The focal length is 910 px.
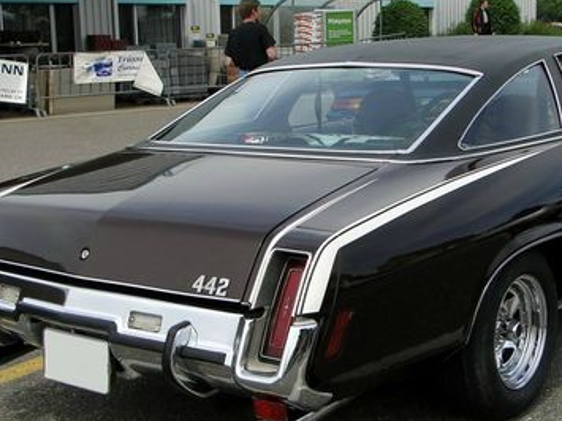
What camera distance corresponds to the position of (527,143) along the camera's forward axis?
376 centimetres

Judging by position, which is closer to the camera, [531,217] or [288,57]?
[531,217]

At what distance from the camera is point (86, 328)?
2989 mm

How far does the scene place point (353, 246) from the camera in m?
2.72

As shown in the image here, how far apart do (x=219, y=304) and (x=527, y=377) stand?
1426 millimetres

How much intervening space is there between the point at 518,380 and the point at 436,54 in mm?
1495

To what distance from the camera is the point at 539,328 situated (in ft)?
11.8

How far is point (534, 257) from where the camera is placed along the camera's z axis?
346 cm

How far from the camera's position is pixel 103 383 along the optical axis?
3.00 metres

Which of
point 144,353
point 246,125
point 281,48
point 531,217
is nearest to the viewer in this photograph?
point 144,353

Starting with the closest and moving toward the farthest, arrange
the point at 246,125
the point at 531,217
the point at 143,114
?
the point at 531,217 → the point at 246,125 → the point at 143,114

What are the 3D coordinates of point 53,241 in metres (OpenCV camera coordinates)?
(-0.78, 0.11, 3.20)

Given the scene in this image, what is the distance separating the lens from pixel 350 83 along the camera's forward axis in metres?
4.04

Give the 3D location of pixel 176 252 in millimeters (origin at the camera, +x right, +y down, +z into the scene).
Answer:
(-328, 132, 2912)

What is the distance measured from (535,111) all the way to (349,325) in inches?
68.1

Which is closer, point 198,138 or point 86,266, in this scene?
point 86,266

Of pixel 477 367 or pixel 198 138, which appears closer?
pixel 477 367

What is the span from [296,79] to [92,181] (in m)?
1.16

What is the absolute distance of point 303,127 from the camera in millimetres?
3950

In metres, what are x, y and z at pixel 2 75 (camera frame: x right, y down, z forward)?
(-4.75, -2.32, 15.94)

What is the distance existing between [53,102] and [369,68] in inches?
516

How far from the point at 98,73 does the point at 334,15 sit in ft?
22.4

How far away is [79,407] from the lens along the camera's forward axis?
380 cm
